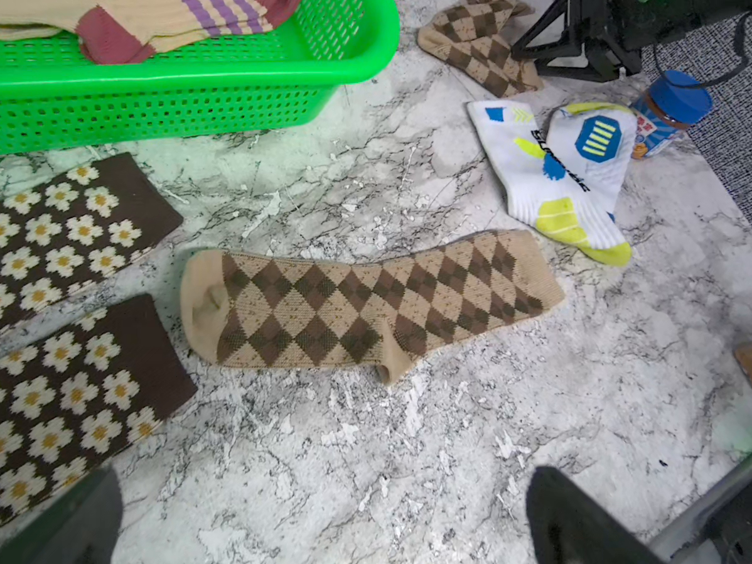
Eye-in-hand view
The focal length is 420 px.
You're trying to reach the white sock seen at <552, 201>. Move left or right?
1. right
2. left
1

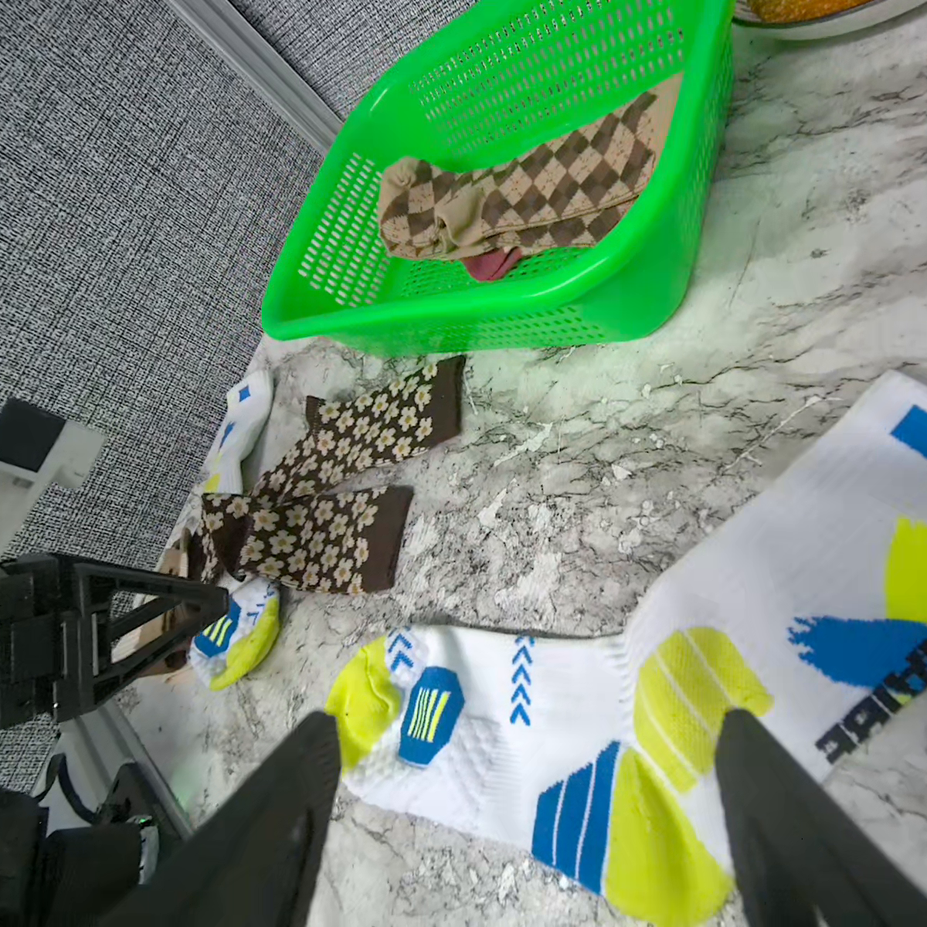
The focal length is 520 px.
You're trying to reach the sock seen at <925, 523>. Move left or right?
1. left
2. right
2

